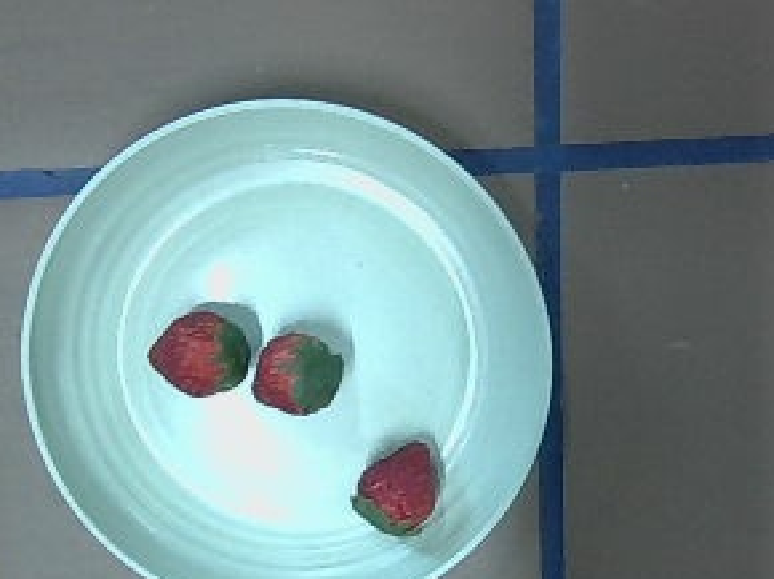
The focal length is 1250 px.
Q: Name the smaller of the two real objects: the plate at (353, 225) or the strawberries.
A: strawberries
Q: In relation to the plate at (353, 225), is the strawberries right or left in the image?
A: left
Q: Does the plate at (353, 225) need to move down or up in the image so that it reaches the strawberries?
A: down
